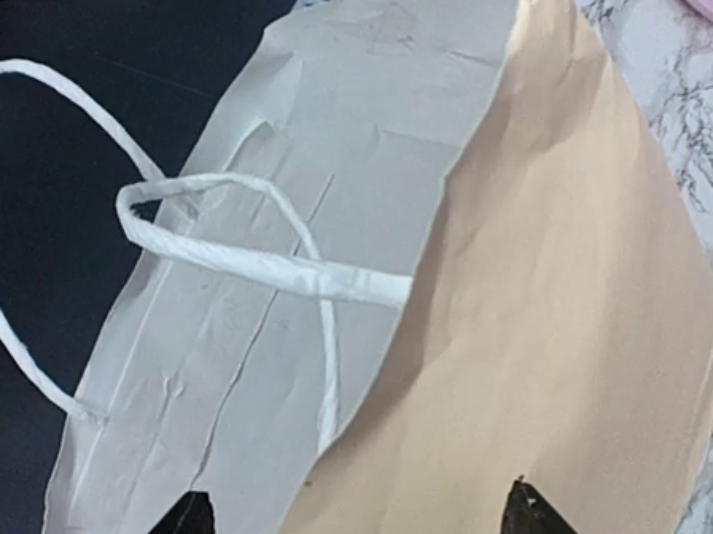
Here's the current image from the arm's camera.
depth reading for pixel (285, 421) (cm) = 33.0
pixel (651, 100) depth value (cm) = 37.3
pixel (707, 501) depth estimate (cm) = 31.5
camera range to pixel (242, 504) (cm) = 32.1
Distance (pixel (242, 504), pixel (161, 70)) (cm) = 31.5
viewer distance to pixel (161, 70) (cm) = 38.1
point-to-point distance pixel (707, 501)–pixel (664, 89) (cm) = 31.6
